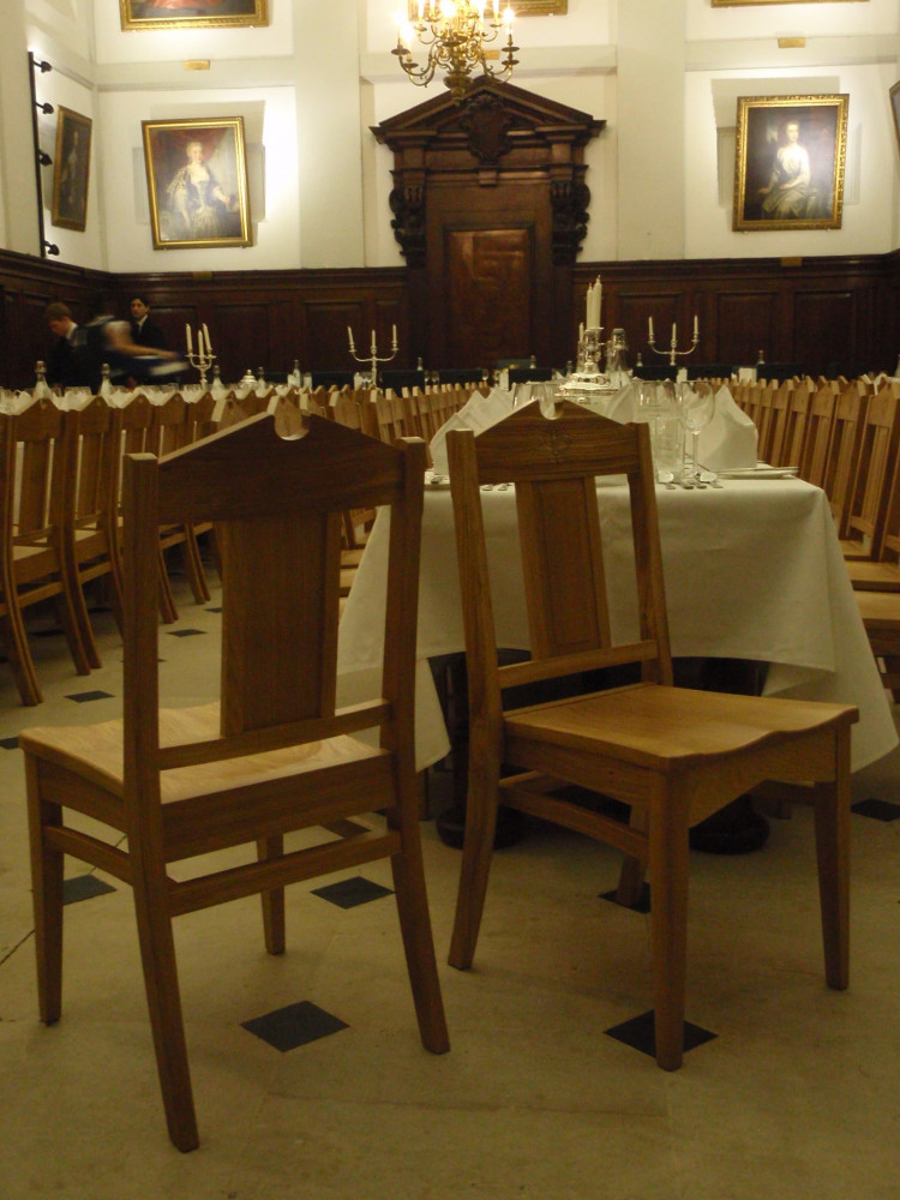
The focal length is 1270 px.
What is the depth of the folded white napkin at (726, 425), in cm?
311.3
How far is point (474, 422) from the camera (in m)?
3.41
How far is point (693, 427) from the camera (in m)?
3.11
